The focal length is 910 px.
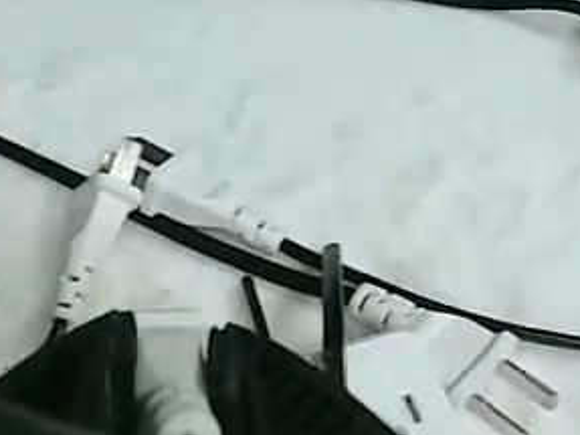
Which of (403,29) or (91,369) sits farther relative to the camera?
(403,29)

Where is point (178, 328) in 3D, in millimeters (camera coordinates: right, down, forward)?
(-16, 16, 131)

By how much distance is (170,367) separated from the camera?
4.99 inches

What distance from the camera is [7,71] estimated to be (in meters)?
0.288

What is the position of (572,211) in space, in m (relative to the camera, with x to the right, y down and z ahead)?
(0.078, -0.002, 0.259)

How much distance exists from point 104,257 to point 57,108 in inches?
2.40

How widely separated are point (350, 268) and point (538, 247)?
0.051m

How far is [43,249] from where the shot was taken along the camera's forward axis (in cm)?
24.6

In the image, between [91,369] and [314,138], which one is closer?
[91,369]

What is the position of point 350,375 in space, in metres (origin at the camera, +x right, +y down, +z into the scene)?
(0.013, 0.035, 0.203)

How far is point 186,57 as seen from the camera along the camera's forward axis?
293 millimetres

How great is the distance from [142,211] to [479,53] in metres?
0.122

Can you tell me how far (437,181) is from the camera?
0.264 metres

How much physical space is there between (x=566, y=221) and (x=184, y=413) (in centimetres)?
16.5

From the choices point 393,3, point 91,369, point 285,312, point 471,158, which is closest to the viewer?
point 91,369

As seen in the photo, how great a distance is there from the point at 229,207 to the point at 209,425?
0.458 ft

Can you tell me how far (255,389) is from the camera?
0.119 meters

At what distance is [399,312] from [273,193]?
0.175ft

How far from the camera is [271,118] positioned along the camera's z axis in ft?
0.911

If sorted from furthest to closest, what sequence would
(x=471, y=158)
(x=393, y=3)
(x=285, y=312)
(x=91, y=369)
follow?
1. (x=393, y=3)
2. (x=471, y=158)
3. (x=285, y=312)
4. (x=91, y=369)

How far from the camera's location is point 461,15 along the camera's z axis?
307mm

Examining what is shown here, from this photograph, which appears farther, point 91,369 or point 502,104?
point 502,104

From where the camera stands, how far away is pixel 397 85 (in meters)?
0.287
